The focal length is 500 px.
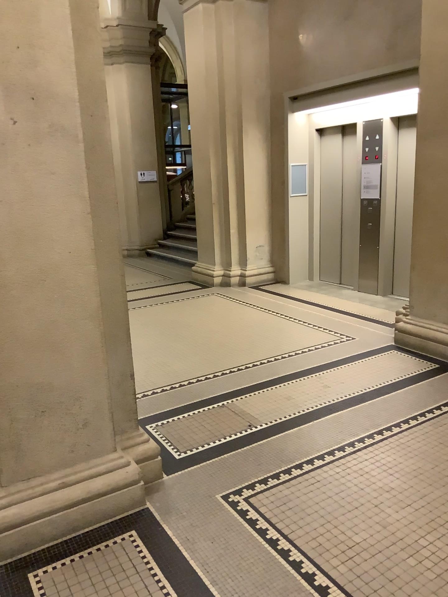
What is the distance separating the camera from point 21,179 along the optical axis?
2.02m

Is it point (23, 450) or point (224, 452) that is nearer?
point (23, 450)

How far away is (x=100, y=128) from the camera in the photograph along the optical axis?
7.68ft

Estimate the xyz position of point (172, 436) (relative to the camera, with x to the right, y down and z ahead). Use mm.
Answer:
(-320, 918, 3156)

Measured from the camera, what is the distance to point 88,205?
226 cm

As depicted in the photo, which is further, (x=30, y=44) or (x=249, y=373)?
(x=249, y=373)

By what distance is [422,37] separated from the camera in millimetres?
4059

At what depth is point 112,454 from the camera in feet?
8.13

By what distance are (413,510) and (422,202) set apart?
2.72 meters

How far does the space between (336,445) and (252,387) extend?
1.01 m

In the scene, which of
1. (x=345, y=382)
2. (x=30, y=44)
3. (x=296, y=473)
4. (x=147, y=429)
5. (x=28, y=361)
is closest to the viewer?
(x=30, y=44)

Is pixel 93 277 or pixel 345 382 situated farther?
pixel 345 382

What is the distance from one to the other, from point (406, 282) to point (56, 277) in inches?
150

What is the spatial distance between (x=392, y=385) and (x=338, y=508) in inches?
60.8

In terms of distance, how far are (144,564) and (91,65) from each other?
7.26ft

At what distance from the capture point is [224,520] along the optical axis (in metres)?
2.35

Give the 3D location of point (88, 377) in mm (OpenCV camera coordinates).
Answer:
(-635, 406, 2344)

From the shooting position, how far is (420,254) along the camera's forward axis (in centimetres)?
436

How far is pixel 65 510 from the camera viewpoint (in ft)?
7.54

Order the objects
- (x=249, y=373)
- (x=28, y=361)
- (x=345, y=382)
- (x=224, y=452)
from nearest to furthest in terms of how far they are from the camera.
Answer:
(x=28, y=361) → (x=224, y=452) → (x=345, y=382) → (x=249, y=373)

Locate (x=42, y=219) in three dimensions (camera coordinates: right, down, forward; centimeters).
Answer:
(-77, -31, 210)

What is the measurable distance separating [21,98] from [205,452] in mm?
2101

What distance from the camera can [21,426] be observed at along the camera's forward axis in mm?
2215
